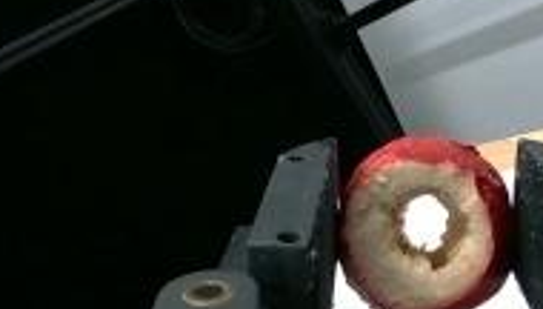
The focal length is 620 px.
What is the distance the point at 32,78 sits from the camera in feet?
4.587

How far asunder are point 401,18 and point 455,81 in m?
0.259

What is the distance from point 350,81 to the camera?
171.4 cm

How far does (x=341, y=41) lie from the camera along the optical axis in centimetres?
170.3

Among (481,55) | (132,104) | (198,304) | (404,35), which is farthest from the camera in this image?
(404,35)

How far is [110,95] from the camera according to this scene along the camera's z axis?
1.488 meters

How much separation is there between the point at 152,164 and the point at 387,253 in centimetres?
144.7

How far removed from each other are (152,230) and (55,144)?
283 millimetres

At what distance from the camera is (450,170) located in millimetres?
101

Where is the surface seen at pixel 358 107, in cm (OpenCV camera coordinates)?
(24.8, -13.1, 171.9)

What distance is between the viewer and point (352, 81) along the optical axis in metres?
1.718

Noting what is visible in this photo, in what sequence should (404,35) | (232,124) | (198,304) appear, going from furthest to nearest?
1. (404,35)
2. (232,124)
3. (198,304)

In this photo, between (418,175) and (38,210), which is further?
(38,210)

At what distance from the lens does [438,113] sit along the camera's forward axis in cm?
197.0

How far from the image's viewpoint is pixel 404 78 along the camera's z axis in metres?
1.994

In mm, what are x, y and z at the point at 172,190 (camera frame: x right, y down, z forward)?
(-226, 86, 1543)

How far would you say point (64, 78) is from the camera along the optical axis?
56.42 inches

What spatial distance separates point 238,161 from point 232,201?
0.106 metres

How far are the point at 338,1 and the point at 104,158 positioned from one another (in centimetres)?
74.5

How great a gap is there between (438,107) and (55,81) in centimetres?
113.0

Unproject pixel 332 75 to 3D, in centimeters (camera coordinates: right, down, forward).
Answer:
(17.4, -21.5, 170.0)

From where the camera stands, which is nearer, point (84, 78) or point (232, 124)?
point (84, 78)

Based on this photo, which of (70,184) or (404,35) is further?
(404,35)
